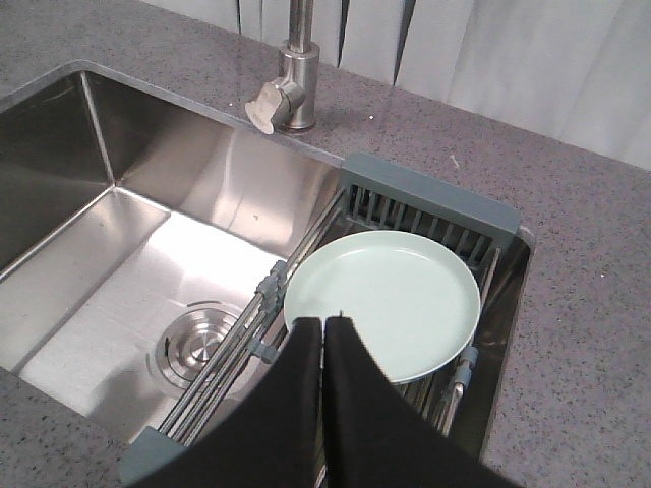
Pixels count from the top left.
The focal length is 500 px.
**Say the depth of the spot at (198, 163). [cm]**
I'd estimate 65.7 centimetres.

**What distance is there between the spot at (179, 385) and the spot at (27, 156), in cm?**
Close to 33.3 centimetres.

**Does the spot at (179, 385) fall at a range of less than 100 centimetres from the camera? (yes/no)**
yes

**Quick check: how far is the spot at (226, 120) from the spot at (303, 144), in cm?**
Straight line: 10.1 centimetres.

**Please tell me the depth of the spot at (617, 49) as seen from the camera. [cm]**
Somewhere near 53.1 centimetres.

